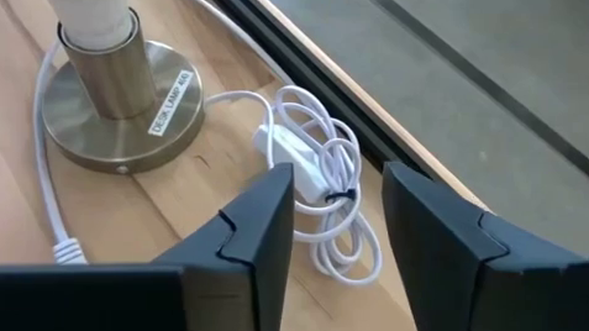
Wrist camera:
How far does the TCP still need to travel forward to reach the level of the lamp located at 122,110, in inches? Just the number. 5.1
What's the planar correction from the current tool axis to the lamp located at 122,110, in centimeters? left 12.2, down 2.7
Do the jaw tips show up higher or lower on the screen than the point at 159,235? higher
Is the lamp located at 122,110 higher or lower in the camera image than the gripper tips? higher
